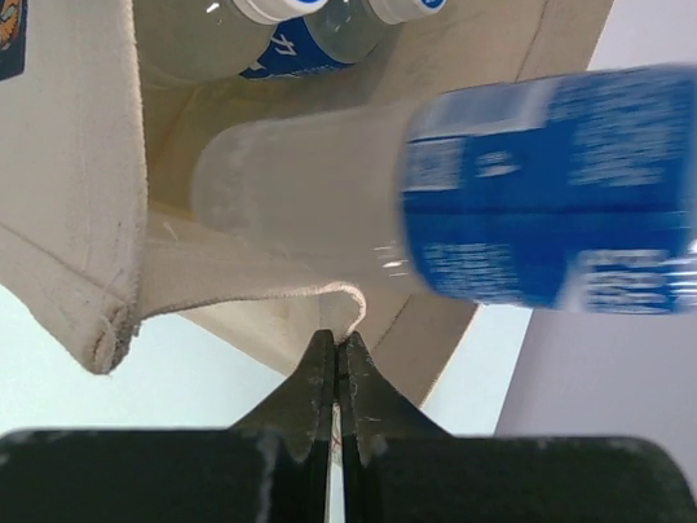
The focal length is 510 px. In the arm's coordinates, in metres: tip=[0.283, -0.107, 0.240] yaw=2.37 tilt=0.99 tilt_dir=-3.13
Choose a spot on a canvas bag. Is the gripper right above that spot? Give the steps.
Canvas bag: at (35, 159)
Spot straight below the gripper: (60, 243)
Error right in the picture ≈ -0.064 m
Error up in the picture ≈ 0.053 m
Picture right, in the arm's axes = (cos(yaw), sin(yaw)) = (cos(2.37), sin(2.37)) = (-0.717, 0.697)
Picture up, in the arm's axes = (-sin(yaw), cos(yaw)) = (-0.697, -0.717)
Move = error right * picture right + error up * picture up = -0.064 * (-0.717, 0.697) + 0.053 * (-0.697, -0.717) = (0.009, -0.083) m
Goal = tip + move = (0.283, -0.107) + (0.009, -0.083) = (0.292, -0.190) m
Distance to move = sqrt(0.009^2 + (-0.083)^2) = 0.083 m
Lined up (within 0.02 m)? 0.083 >= 0.02, so no
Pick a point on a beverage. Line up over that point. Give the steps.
Beverage: at (207, 17)
Spot straight below the gripper: (60, 243)
Error right in the picture ≈ 0.000 m
Error up in the picture ≈ 0.096 m
Picture right, in the arm's axes = (cos(yaw), sin(yaw)) = (cos(2.37), sin(2.37)) = (-0.717, 0.697)
Picture up, in the arm's axes = (-sin(yaw), cos(yaw)) = (-0.697, -0.717)
Move = error right * picture right + error up * picture up = 0.000 * (-0.717, 0.697) + 0.096 * (-0.697, -0.717) = (-0.067, -0.069) m
Goal = tip + move = (0.283, -0.107) + (-0.067, -0.069) = (0.216, -0.176) m
Distance to move = sqrt((-0.067)^2 + (-0.069)^2) = 0.096 m
Lined up already (within 0.02 m)? 0.096 >= 0.02, so no
